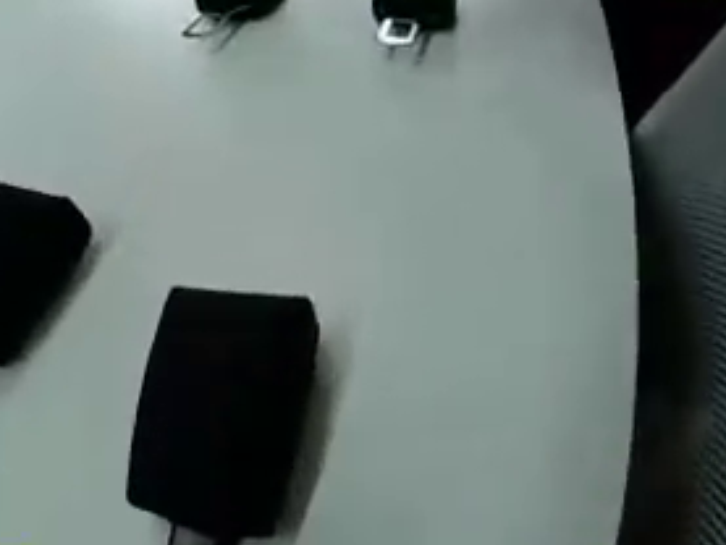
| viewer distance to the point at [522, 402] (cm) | 18.4 |
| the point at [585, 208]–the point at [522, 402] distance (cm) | 9.7 |
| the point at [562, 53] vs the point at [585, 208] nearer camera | point at [585, 208] |
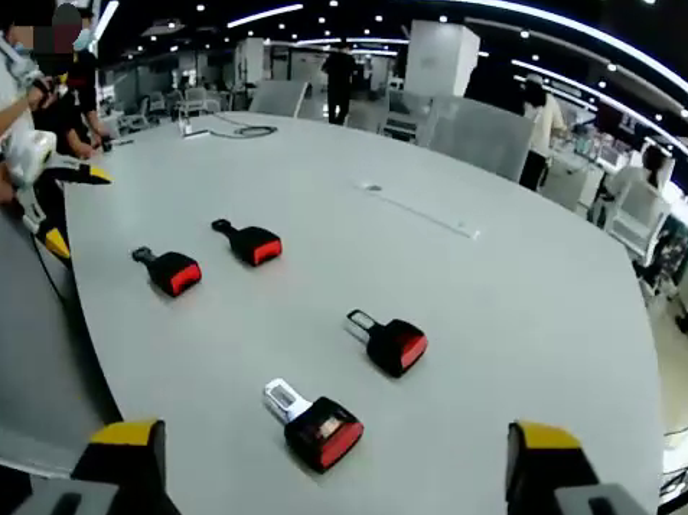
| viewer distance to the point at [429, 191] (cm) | 70.9 |
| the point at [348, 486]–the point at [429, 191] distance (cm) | 65.5 |
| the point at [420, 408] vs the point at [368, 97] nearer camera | point at [420, 408] |
